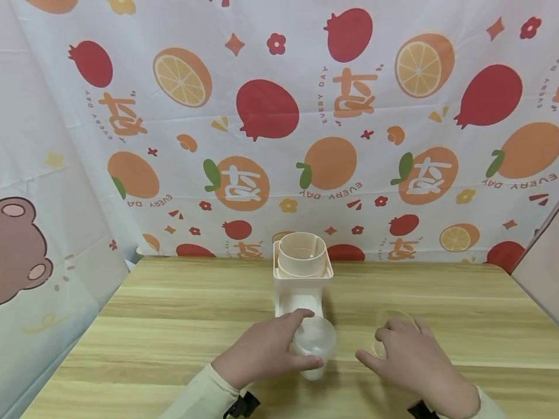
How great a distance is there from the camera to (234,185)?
617 mm

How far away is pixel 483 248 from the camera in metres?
0.740

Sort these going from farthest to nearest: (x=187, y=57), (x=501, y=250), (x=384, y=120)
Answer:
1. (x=501, y=250)
2. (x=384, y=120)
3. (x=187, y=57)

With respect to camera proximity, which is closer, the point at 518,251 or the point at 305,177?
the point at 305,177

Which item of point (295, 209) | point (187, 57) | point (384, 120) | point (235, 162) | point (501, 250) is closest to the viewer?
point (187, 57)

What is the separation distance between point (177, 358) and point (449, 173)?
708 millimetres

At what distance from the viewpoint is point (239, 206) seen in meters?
0.651

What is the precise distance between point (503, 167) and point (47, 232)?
0.944 meters

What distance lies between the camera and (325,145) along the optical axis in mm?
550

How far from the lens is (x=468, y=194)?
649mm

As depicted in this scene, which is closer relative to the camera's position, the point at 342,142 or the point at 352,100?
the point at 352,100

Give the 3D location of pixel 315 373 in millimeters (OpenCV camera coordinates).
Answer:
(65, 332, 502)

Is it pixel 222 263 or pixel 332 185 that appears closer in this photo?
pixel 332 185

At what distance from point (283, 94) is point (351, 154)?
189 mm

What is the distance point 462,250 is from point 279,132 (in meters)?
0.616

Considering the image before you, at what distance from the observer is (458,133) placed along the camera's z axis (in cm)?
55.5

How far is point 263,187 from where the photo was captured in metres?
0.616

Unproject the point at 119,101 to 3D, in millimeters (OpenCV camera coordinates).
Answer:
(-295, -220, 505)

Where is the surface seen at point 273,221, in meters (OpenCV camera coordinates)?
(-0.015, 0.032, 0.683)

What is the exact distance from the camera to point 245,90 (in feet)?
1.581

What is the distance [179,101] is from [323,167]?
31.1 cm

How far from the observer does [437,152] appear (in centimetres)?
57.8

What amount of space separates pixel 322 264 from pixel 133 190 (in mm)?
468
